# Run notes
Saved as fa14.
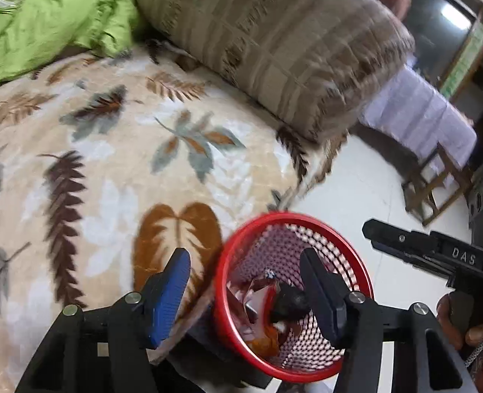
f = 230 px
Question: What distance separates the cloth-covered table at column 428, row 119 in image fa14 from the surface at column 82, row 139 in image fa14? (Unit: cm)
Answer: 196.8

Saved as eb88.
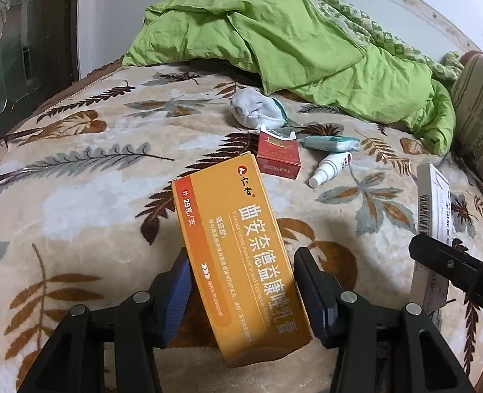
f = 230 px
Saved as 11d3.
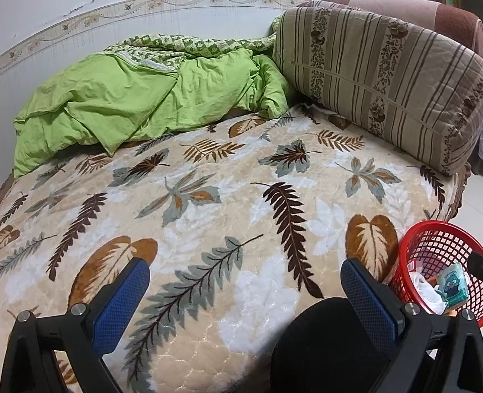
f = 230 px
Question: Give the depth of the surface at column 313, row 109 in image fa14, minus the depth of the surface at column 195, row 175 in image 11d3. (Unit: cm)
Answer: -10.0

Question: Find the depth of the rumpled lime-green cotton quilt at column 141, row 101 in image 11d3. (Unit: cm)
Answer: 61.8

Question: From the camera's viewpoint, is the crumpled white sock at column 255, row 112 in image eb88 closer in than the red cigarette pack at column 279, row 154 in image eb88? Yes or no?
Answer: no

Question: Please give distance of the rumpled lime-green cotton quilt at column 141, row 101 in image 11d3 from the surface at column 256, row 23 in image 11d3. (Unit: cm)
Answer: 78.8

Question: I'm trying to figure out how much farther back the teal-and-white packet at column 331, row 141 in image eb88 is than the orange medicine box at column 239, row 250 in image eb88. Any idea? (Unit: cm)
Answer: 19.3

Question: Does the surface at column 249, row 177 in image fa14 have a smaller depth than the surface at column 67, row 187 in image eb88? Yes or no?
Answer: no

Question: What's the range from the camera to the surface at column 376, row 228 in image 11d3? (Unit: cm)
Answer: 31.2

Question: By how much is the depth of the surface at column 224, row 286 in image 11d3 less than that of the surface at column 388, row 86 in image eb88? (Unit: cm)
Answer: 24.5

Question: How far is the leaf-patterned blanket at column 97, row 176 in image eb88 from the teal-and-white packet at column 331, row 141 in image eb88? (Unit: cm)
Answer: 30.3

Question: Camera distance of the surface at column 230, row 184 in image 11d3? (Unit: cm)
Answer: 43.2

